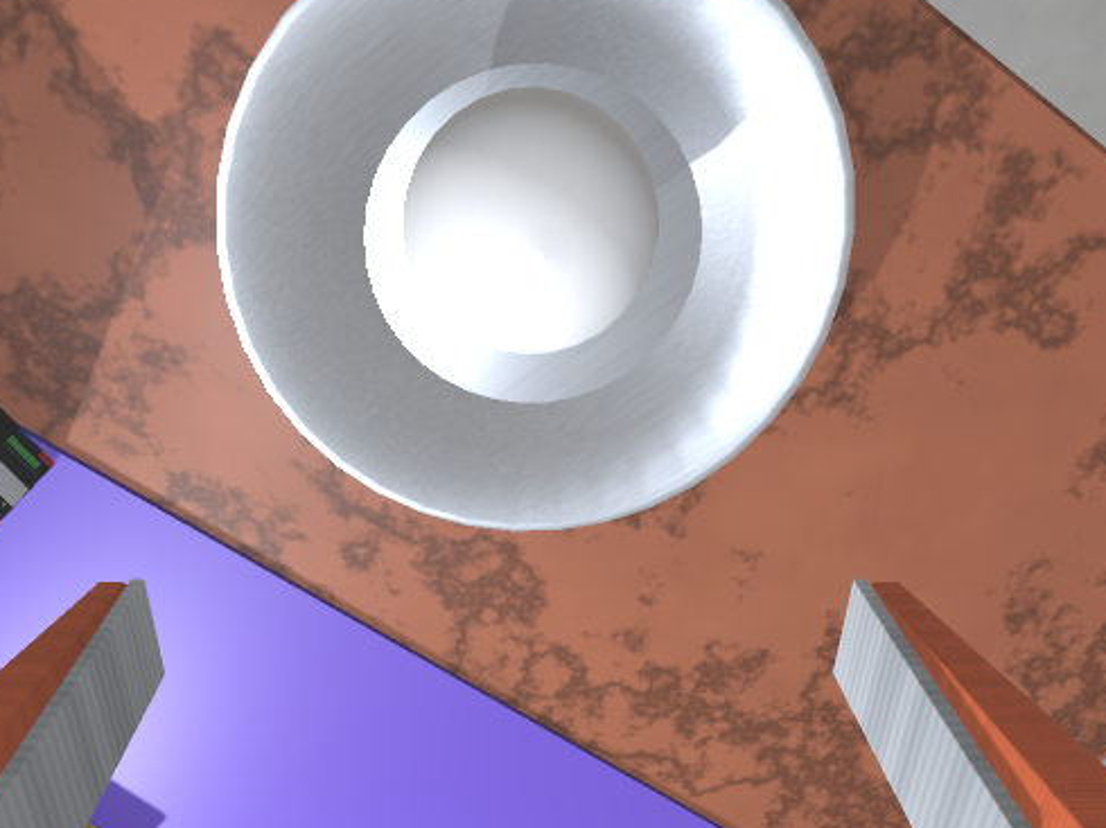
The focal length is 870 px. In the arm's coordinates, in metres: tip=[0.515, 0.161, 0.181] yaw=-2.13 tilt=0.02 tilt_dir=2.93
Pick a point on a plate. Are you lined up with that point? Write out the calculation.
Plate: pixel (601, 39)
Going straight down, the gripper lands at: (496, 298)
Offset right in the picture ≈ 0.029 m
Offset up in the picture ≈ 0.054 m
Picture right, in the arm's axes = (cos(yaw), sin(yaw)) = (cos(-2.13), sin(-2.13)) = (-0.531, -0.848)
Picture up, in the arm's axes = (-sin(yaw), cos(yaw)) = (0.848, -0.531)
Move = offset right × picture right + offset up × picture up = 0.029 × (-0.531, -0.848) + 0.054 × (0.848, -0.531) = (0.030, -0.053) m
Goal = tip + move = (0.515, 0.161) + (0.030, -0.053) = (0.545, 0.108) m
Distance to move = √(0.030² + (-0.053)²) = 0.061 m
Lined up (within 0.02 m)? 0.061 ≥ 0.02, so no
